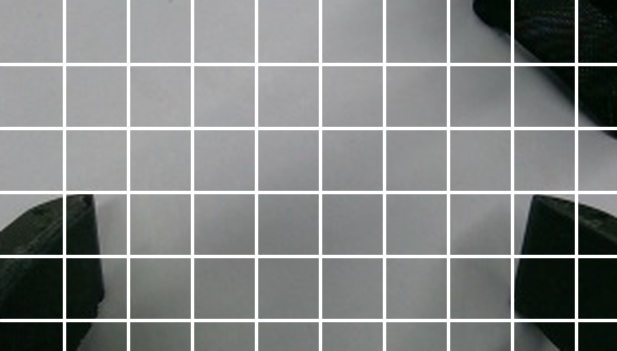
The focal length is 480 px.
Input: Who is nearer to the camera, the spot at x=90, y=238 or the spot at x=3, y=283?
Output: The spot at x=3, y=283.
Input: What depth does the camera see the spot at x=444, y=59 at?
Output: 0.135 m.
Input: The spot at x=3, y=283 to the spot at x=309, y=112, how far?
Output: 0.080 m.
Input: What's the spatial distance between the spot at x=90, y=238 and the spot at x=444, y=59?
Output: 0.102 m.
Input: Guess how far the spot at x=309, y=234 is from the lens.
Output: 0.109 m.
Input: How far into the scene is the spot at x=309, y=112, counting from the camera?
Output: 0.121 m.
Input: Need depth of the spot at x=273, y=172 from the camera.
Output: 0.114 m.
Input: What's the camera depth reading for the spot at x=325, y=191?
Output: 0.114 m.
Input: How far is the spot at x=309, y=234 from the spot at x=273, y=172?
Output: 0.017 m.
